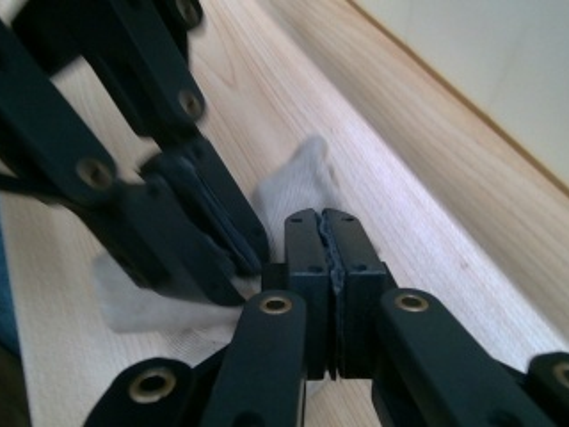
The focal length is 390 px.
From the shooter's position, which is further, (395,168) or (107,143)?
(107,143)

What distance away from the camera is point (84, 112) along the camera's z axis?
0.201 meters

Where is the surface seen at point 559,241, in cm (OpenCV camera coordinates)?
(10.4, 1.0, 14.4)

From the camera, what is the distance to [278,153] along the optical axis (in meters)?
0.177

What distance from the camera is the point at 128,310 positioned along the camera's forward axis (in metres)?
0.122

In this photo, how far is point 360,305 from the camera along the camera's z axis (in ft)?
0.227

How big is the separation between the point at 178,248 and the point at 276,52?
0.164m

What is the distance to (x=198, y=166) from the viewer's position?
85 millimetres

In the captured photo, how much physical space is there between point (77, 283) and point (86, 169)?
10.8cm

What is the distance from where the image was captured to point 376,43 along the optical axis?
0.680ft

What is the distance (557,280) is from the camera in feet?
0.450

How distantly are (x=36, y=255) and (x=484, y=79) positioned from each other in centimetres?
20.2

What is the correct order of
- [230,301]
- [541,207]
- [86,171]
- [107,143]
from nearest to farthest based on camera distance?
[86,171], [230,301], [541,207], [107,143]

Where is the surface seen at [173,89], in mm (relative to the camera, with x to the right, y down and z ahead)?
(-22, -25, 78)

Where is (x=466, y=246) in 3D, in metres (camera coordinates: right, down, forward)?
(0.070, 0.013, 0.147)

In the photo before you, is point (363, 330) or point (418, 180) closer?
point (363, 330)

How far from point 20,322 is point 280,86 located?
154mm

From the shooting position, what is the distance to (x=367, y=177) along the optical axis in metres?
0.166

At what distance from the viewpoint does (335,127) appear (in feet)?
0.595

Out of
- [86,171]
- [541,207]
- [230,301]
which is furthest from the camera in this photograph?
[541,207]

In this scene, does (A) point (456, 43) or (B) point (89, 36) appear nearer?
(B) point (89, 36)

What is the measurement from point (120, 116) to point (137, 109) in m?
0.127
